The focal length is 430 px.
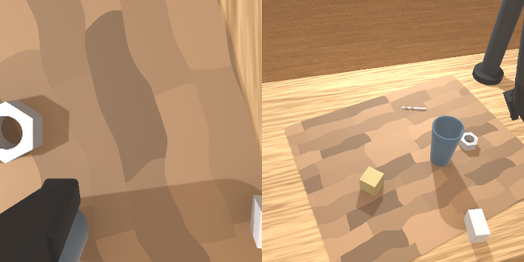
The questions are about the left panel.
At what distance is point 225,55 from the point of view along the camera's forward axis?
313 mm

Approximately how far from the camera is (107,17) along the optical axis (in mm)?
322

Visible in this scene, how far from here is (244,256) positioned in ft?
1.089

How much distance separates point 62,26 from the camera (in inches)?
12.91

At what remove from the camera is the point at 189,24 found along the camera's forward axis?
12.36 inches
